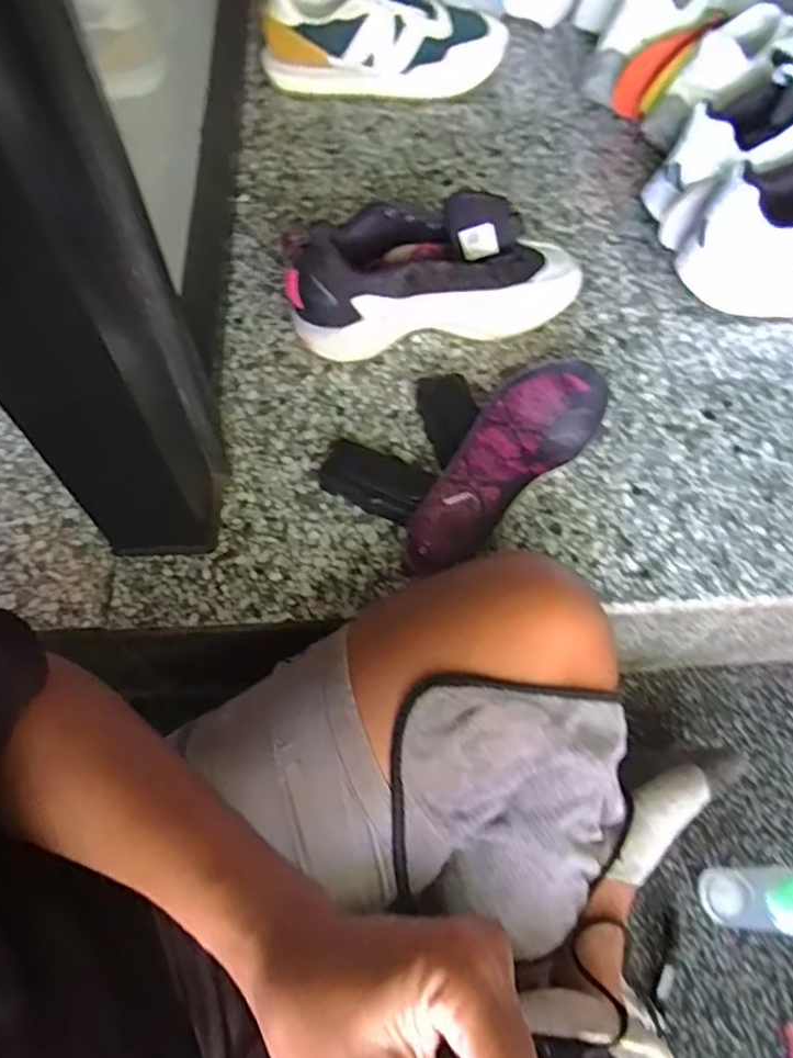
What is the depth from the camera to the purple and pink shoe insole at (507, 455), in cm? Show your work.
Edges: (598, 370), (407, 561)
True size across the view ≈ 23.3 cm
Apparent size = √((598 - 407)² + (561 - 370)²) = 270 px
Focal length ≈ 660 px
Distance from the camera = focal length · true size / apparent size = 660 · 23.3 / 270 = 57.0 cm
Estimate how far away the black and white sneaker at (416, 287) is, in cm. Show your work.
Edges: (291, 312), (581, 267)
True size across the view ≈ 27.2 cm
Apparent size = √((581 - 291)² + (312 - 267)²) = 293 px
Distance from the camera = focal length · true size / apparent size = 660 · 27.2 / 293 = 61.3 cm
